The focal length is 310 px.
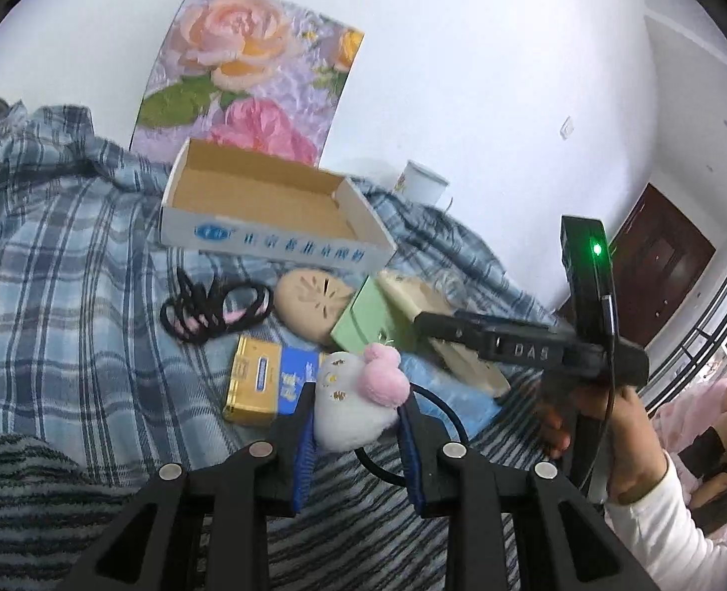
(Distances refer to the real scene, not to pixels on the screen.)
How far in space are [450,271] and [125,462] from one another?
417 millimetres

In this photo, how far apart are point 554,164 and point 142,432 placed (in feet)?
4.63

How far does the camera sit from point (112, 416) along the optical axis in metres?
0.10

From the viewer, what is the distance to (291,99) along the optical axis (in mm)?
383

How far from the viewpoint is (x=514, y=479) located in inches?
2.52

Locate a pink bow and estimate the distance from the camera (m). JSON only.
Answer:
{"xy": [385, 381], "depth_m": 0.094}

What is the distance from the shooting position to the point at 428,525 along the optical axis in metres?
0.13

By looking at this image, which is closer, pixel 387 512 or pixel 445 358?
pixel 387 512

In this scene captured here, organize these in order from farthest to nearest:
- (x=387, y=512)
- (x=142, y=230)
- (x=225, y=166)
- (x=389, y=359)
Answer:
(x=225, y=166) → (x=142, y=230) → (x=387, y=512) → (x=389, y=359)

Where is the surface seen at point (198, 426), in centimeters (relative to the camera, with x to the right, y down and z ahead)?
(-8.1, 6.3, 12.5)

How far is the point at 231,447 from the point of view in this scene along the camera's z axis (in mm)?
127

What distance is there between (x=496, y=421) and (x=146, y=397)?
24.6cm

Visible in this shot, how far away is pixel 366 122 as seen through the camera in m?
0.57

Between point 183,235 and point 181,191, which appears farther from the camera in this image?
point 181,191

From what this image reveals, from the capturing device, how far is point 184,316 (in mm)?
174

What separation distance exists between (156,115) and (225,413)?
39.6 centimetres

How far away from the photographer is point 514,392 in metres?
0.25

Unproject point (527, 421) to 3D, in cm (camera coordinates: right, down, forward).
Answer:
(14.2, 10.6, 22.1)
